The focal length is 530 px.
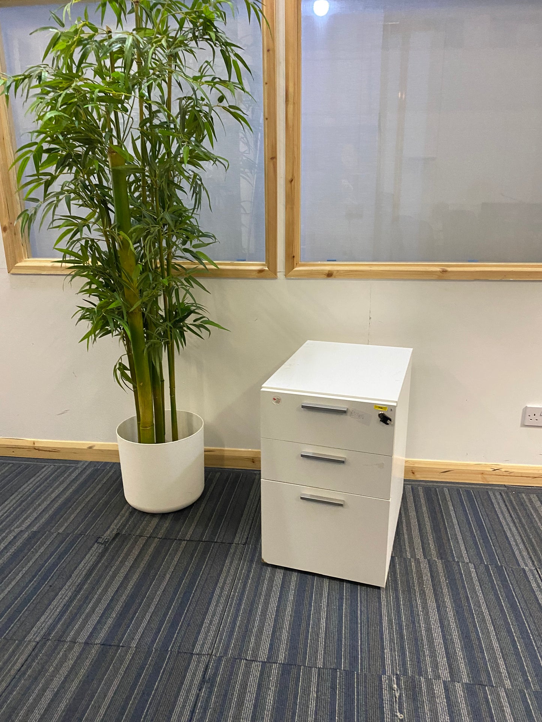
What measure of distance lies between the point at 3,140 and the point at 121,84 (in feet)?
3.39

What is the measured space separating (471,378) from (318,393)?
94 cm

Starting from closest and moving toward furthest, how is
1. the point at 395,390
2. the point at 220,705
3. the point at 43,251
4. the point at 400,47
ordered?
the point at 220,705 < the point at 395,390 < the point at 400,47 < the point at 43,251

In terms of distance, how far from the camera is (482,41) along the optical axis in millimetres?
1914

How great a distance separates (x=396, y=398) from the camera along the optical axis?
1541mm

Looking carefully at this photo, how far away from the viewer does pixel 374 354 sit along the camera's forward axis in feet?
6.56

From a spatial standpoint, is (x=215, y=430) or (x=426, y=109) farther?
(x=215, y=430)

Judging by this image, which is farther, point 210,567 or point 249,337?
point 249,337

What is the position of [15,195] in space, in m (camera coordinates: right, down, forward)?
(-1.11, -0.71, 2.28)

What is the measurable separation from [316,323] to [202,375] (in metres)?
0.56

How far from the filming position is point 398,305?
2.18 m

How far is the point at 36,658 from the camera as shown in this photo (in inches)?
57.2

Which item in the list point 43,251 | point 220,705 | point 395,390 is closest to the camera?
point 220,705

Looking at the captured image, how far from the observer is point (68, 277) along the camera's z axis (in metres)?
2.35

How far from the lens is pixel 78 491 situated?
7.54ft

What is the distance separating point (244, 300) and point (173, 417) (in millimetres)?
574

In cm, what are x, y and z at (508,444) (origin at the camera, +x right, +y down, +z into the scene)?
(102, 36, 227)

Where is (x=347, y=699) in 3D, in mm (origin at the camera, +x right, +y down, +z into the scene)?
(193, 851, 1324)

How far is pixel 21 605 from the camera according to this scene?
165 cm

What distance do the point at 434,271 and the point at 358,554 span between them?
1130mm

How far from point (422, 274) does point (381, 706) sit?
1492 mm

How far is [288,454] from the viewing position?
1.69 meters

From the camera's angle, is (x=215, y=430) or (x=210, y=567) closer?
(x=210, y=567)
